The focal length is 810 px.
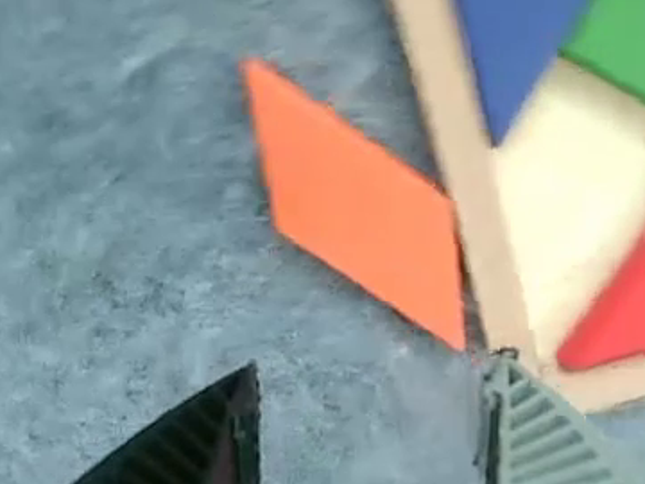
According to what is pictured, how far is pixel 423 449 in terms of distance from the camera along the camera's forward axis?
0.19 metres

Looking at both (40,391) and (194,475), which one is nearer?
(194,475)

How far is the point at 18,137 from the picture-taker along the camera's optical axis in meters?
0.17

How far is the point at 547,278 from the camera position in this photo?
173mm

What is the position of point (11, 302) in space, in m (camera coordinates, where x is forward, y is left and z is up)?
(0.178, 0.069, -0.013)

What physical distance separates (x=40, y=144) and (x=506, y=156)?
0.10 meters

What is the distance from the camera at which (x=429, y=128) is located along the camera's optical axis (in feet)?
0.54

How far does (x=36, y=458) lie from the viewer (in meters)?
0.19

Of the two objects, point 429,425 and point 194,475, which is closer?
point 194,475

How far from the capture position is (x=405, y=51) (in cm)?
16.0

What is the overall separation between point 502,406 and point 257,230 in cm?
7.6

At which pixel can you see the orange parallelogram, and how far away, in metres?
(359,203), 0.162 metres

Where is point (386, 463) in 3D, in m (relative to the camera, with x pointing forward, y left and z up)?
(0.193, -0.015, -0.053)

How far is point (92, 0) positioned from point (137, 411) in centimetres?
9.2

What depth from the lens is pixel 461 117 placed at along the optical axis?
157mm

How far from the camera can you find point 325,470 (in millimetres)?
194

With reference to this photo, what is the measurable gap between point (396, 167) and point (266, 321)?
47 mm

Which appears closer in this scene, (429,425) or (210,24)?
(210,24)
